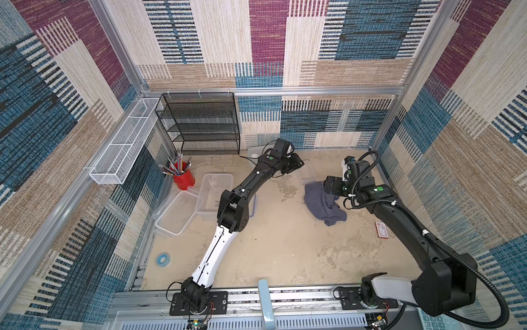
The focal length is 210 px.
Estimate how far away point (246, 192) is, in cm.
67.8
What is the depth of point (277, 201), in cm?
101.9
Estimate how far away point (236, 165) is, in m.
1.164
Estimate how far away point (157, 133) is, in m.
1.097
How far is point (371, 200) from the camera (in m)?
0.571
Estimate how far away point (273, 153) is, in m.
0.842
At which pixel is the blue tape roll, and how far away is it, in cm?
(163, 260), 84.7 cm
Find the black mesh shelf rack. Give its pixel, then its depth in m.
(201, 126), 1.137 m
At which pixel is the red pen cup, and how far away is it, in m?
(184, 180), 1.005 m
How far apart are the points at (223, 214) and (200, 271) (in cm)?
19.0
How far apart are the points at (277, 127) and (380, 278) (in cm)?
81.8
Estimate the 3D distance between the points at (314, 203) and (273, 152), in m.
0.335
